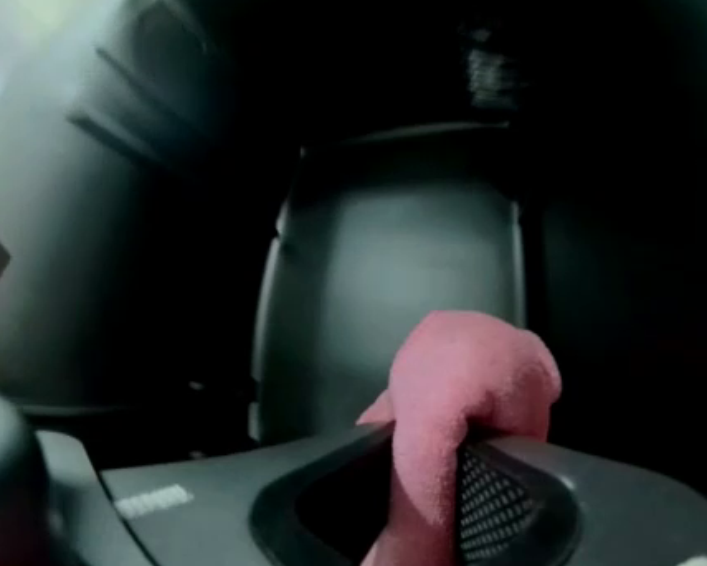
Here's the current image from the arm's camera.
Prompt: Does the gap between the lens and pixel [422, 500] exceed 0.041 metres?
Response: Yes

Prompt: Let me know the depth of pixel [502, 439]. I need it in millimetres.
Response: Around 64 millimetres

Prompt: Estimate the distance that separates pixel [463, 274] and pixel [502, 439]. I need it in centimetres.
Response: Around 16.8 centimetres

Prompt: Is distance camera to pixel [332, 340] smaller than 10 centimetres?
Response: No

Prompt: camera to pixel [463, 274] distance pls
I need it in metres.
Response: Around 0.212 metres

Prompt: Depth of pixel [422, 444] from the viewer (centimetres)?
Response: Around 7.6 centimetres

